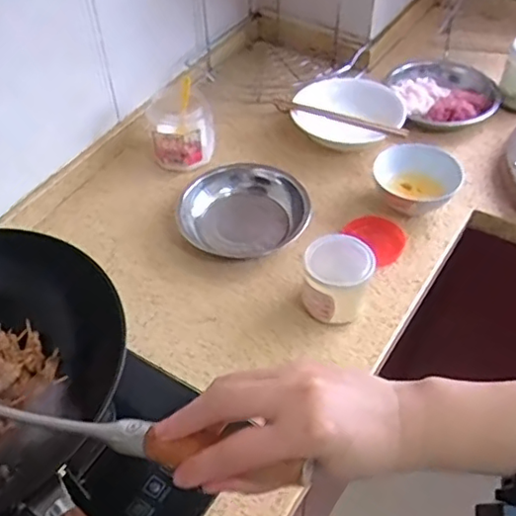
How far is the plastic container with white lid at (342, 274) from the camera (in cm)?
81.2
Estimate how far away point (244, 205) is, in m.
0.926
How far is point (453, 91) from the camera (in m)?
1.120
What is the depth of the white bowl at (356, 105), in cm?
109.5
